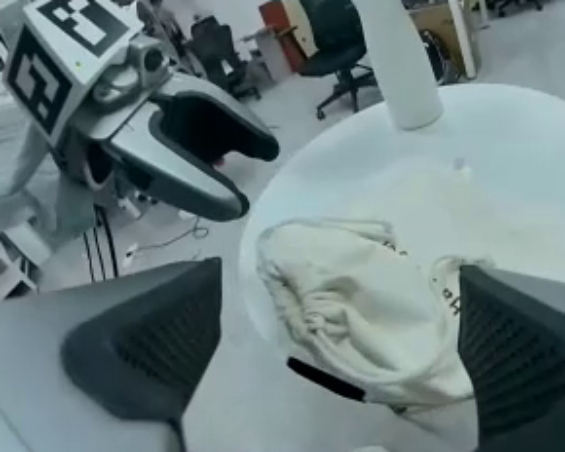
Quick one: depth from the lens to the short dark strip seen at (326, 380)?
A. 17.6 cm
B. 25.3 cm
B
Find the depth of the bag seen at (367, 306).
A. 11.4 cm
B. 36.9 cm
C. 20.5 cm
C
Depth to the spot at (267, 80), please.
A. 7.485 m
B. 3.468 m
B
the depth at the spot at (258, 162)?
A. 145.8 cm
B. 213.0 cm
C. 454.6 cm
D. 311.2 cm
B
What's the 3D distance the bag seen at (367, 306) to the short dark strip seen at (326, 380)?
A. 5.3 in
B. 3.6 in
B
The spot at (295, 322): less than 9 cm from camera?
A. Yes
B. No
B
